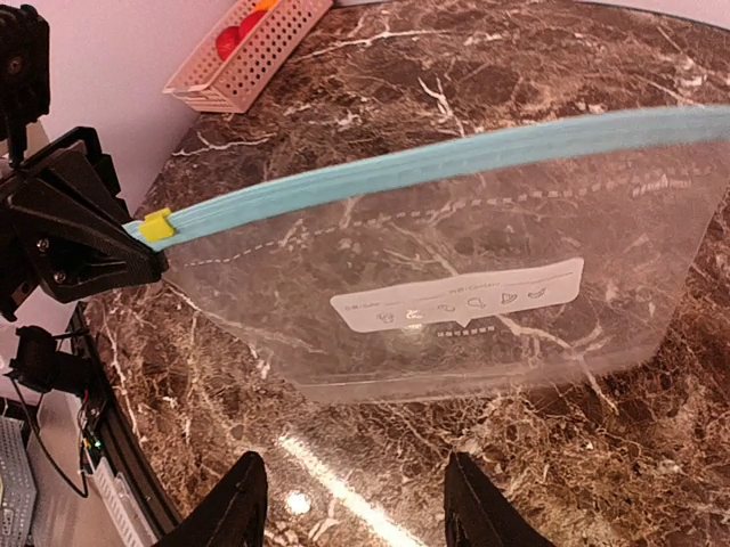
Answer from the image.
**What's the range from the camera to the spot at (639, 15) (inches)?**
Roughly 10.7 inches from the viewpoint.

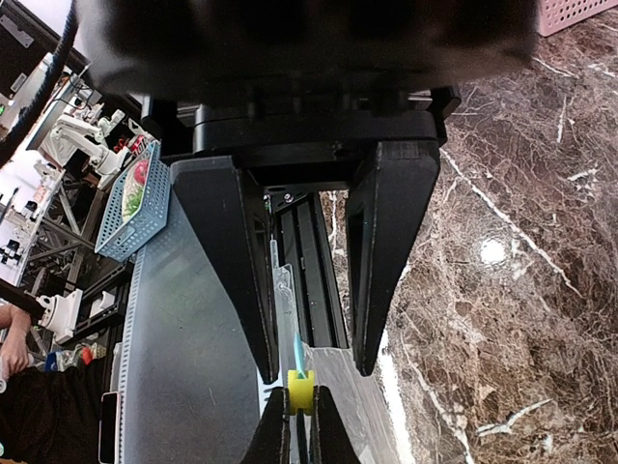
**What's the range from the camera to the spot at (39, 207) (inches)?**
Roughly 112.3 inches from the viewpoint.

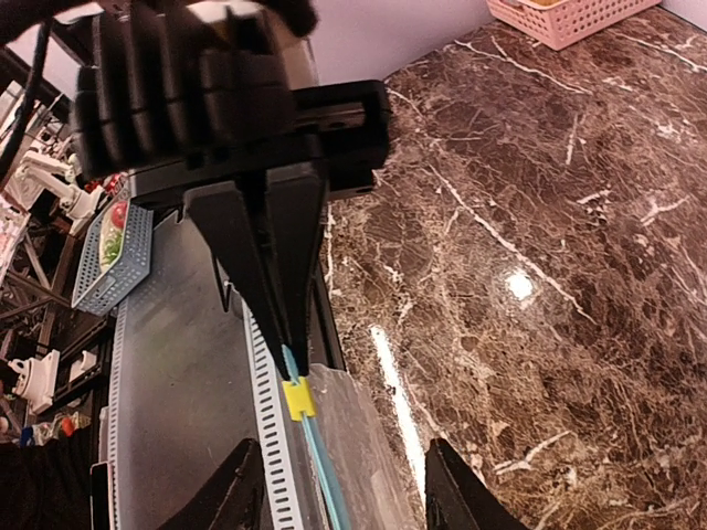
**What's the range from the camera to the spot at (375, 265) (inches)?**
Roughly 17.2 inches from the viewpoint.

